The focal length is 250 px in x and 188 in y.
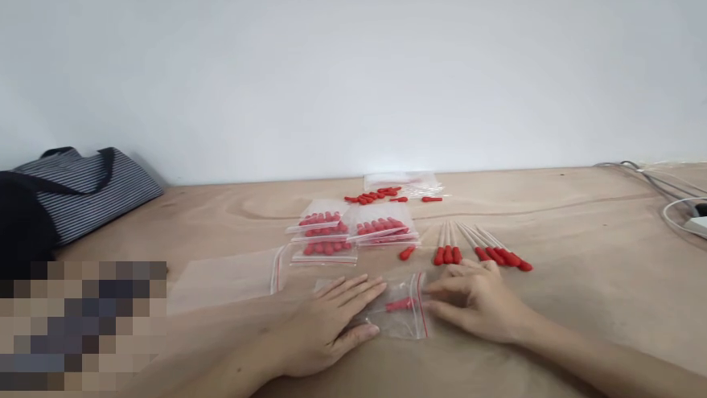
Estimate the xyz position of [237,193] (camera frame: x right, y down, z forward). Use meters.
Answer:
(-0.281, -0.026, 0.684)

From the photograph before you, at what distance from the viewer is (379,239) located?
0.427 metres

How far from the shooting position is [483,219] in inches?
18.18

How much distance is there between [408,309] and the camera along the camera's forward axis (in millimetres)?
309

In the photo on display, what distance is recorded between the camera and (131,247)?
50.8cm

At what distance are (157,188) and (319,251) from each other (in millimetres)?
514

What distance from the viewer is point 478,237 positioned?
417 millimetres

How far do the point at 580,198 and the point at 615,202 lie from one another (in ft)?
0.207

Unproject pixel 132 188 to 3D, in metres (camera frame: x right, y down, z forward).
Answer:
(-0.470, -0.038, 0.625)

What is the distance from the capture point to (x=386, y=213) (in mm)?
489

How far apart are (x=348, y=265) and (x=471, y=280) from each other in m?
0.184

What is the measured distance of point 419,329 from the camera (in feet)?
0.943

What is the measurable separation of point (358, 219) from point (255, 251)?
0.175 meters

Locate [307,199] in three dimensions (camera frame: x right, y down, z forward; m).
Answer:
(-0.098, -0.003, 0.595)

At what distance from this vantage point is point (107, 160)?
582mm

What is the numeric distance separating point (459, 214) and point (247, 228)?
15.74 inches

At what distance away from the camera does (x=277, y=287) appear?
1.256 feet

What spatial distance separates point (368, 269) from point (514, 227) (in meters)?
0.275
